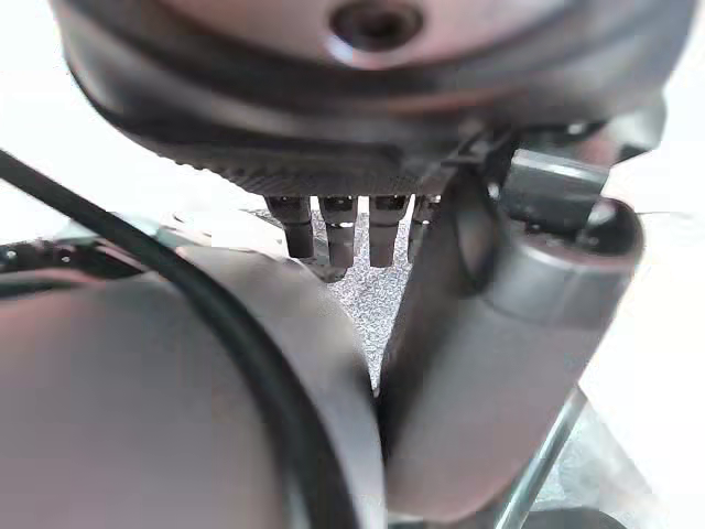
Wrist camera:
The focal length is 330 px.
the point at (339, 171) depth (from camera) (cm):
7.2
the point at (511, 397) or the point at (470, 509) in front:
point at (511, 397)
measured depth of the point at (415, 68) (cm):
5.0
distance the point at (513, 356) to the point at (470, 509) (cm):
5.9
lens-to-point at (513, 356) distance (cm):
6.1
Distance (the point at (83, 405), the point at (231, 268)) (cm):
4.2
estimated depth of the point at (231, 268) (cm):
8.5
